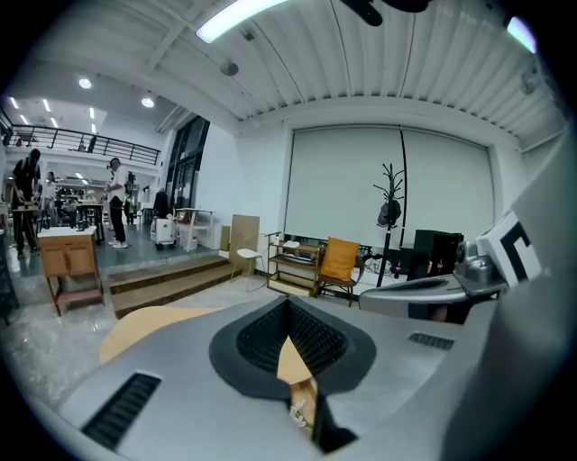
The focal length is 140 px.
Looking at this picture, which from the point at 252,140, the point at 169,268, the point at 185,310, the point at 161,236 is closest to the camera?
the point at 185,310

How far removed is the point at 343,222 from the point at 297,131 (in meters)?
1.757

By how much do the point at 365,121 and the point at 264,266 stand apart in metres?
2.809

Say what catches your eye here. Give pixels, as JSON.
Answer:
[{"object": "tabletop", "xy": [152, 322]}]

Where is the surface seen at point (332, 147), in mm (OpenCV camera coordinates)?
(688, -1298, 1872)

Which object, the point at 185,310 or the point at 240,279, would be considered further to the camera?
the point at 240,279

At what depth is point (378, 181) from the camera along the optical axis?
1627 mm

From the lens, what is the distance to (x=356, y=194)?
176.4 cm

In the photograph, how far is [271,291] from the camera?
1.773 m

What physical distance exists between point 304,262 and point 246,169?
1.888m

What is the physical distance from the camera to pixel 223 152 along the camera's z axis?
8.455 feet

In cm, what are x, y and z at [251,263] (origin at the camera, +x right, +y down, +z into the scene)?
(-60.4, 55.5, 223.4)

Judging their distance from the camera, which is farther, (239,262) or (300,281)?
(239,262)

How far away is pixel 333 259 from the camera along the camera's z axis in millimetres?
1552

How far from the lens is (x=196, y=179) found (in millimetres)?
3489

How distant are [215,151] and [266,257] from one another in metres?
2.662

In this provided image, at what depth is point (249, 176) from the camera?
2282 mm

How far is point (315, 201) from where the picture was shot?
2.017m
